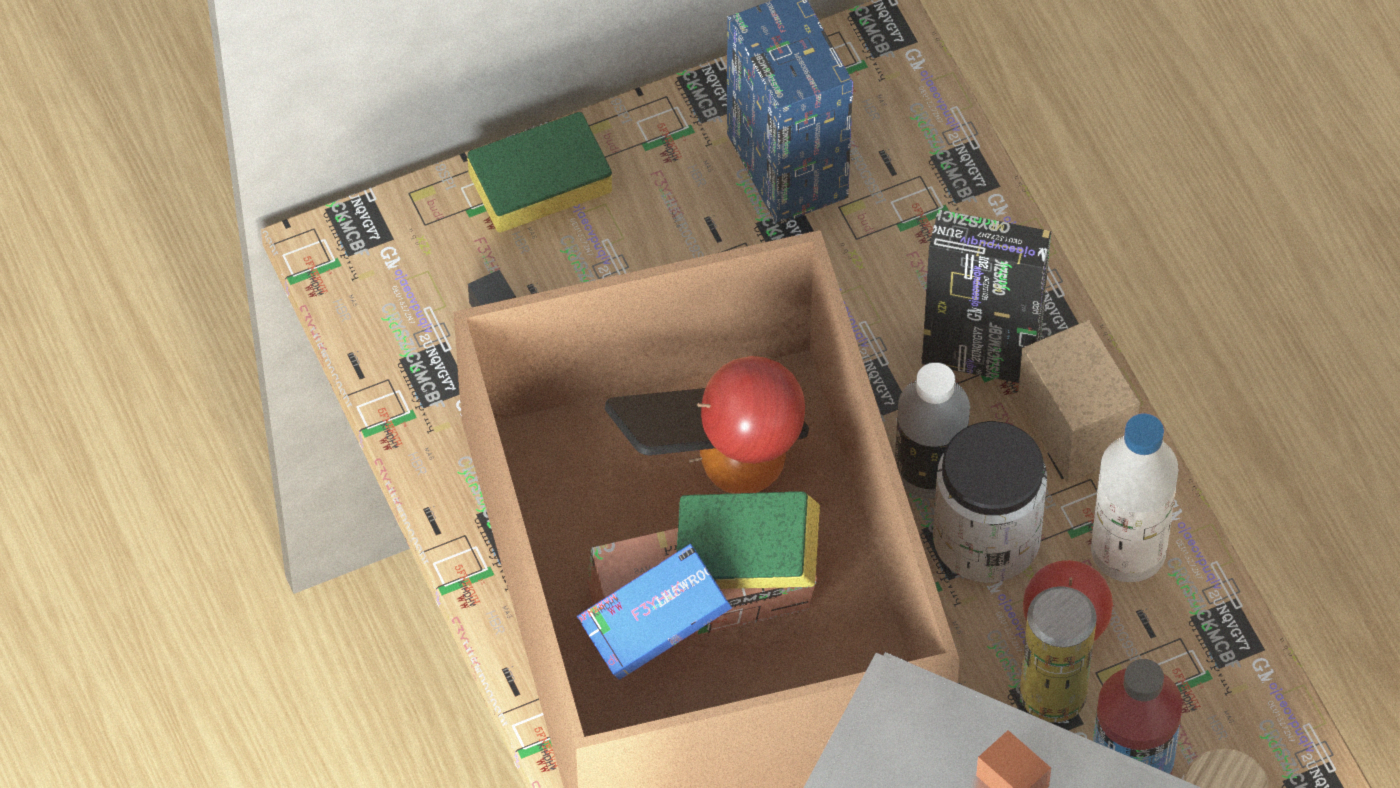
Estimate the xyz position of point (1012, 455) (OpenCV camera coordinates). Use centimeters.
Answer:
(24.6, 4.8, 437.1)

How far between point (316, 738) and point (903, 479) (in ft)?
2.772

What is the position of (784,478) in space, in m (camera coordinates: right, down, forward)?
(0.068, 0.068, 4.497)

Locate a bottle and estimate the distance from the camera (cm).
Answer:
[928, 426], 440.3 cm

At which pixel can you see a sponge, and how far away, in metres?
(539, 171), 4.615 metres

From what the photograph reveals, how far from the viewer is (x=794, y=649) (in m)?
4.416

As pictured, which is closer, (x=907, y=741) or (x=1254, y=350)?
(x=907, y=741)

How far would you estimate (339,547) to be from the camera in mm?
5149

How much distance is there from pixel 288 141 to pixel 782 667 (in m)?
0.605

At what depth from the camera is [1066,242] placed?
17.655 feet

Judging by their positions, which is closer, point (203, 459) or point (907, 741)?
point (907, 741)

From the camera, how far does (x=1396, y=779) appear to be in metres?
5.083

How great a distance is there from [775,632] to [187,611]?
923mm

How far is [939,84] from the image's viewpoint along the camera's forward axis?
4697mm

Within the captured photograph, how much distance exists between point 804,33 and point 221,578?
38.57 inches

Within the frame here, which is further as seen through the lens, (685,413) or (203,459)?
(203,459)

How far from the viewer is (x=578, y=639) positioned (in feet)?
14.505

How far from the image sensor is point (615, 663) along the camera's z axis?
4259 mm

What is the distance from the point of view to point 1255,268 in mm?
5366
